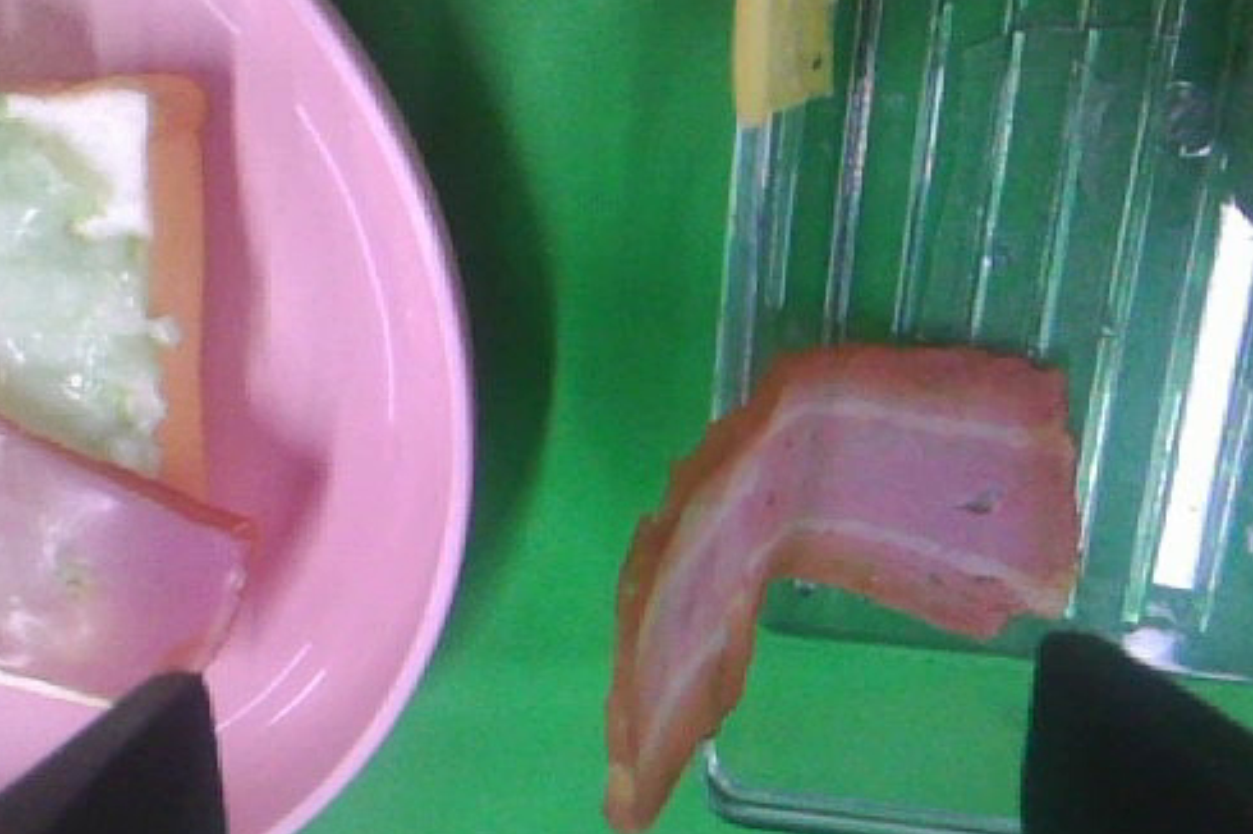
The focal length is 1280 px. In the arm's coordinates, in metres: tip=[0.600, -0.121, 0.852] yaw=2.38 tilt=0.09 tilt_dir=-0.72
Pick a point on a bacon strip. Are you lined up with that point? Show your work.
Bacon strip: at (44, 561)
Where the gripper would land: (612, 622)
Offset right in the image ≈ -0.095 m
Offset up in the image ≈ -0.027 m, after correcting for the viewing angle (in raw pixels, the point is above the landing spot)
Image right, in the arm's axes = (cos(yaw), sin(yaw)) = (cos(2.38), sin(2.38)) = (-0.724, 0.690)
Image up, in the arm's axes = (-sin(yaw), cos(yaw)) = (-0.690, -0.724)
Move = offset right · image right + offset up · image up = -0.095 · (-0.724, 0.690) + (-0.027) · (-0.690, -0.724) = (0.087, -0.046) m
Goal = tip + move = (0.600, -0.121) + (0.087, -0.046) = (0.687, -0.167) m
Distance to move = √(0.087² + (-0.046)²) = 0.098 m
Lined up (within 0.02 m)? 0.098 ≥ 0.02, so no
